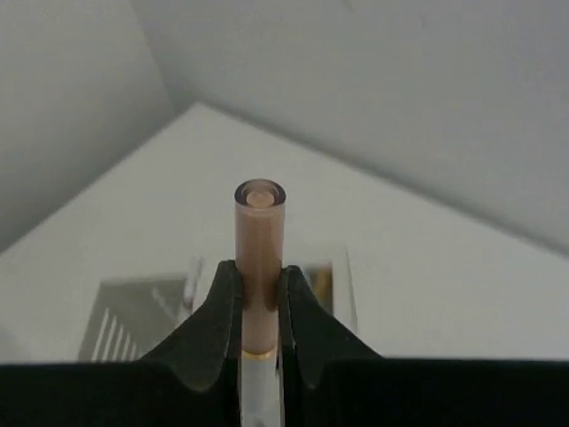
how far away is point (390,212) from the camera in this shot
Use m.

Approximately 0.51 meters

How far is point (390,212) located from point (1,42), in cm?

Approximately 51 centimeters

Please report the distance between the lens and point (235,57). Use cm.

Approximately 60 centimeters

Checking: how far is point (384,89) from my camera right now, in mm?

Approximately 468 millimeters

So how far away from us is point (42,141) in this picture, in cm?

Approximately 67 centimeters

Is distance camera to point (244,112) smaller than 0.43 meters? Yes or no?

No

